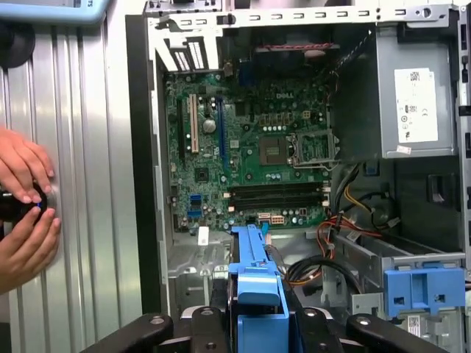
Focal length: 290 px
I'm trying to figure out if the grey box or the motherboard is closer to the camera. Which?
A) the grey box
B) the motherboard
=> A
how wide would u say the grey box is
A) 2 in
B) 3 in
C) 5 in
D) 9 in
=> C
